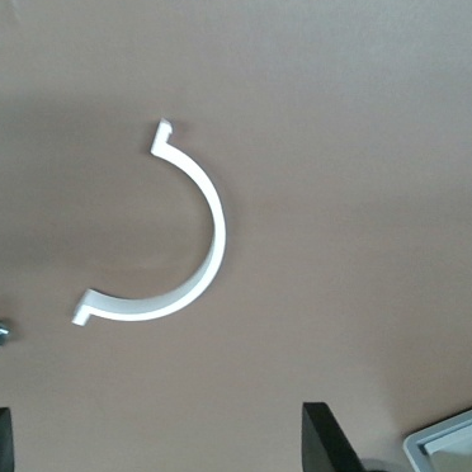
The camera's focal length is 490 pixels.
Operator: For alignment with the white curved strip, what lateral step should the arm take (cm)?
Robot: left: 8
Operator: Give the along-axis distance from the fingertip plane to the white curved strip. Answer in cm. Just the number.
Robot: 27
